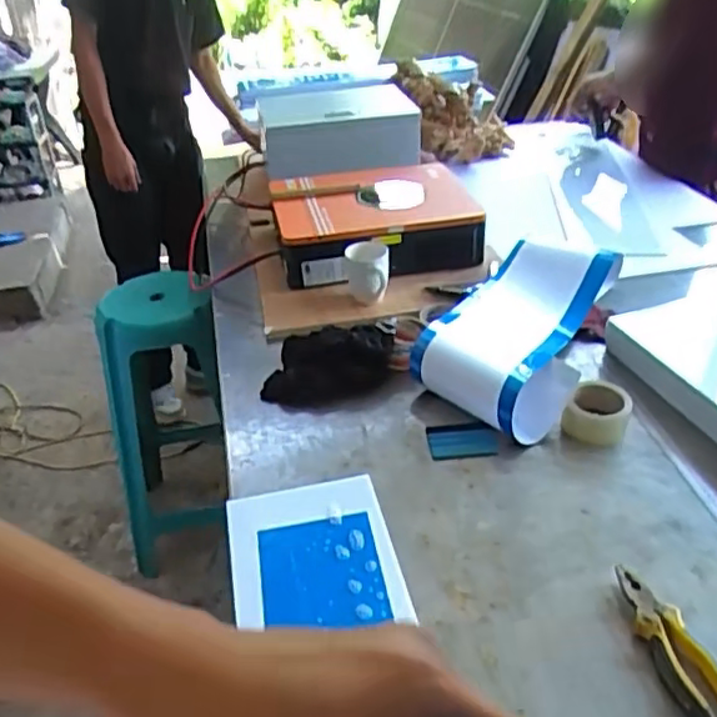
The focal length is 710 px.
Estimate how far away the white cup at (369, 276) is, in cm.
138.3
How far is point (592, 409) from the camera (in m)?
1.036
